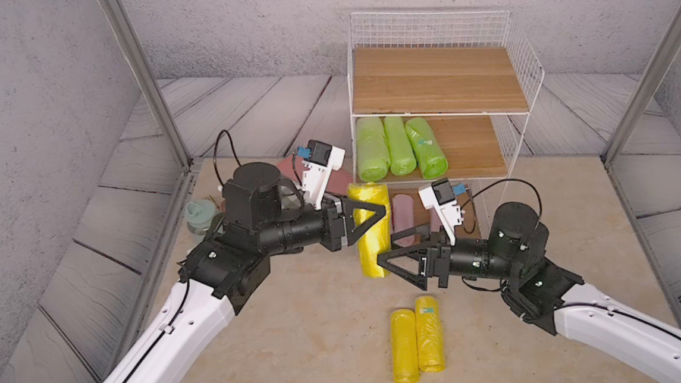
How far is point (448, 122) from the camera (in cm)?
96.2
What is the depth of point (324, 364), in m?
0.884
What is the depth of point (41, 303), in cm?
73.3
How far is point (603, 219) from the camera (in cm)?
110.9
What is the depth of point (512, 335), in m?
0.922
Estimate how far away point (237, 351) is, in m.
0.899
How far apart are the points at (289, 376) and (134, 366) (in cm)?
47.1
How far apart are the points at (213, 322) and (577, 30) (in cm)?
95.1
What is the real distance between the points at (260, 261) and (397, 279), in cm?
51.5
